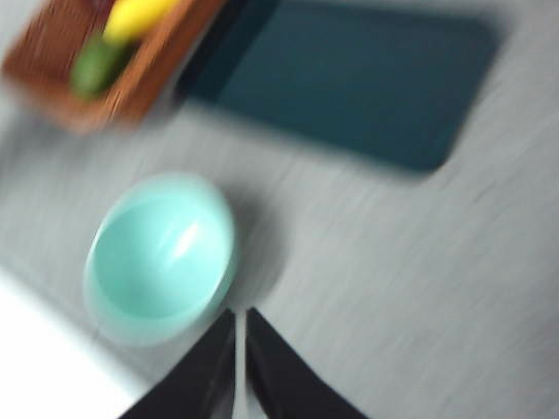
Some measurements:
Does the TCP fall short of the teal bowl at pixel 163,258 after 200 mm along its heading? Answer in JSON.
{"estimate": true}
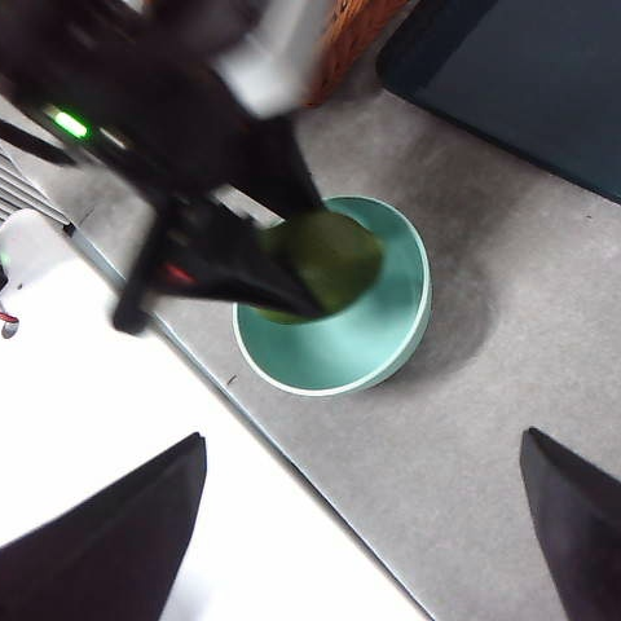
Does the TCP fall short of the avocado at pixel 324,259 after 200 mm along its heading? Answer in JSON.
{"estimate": false}
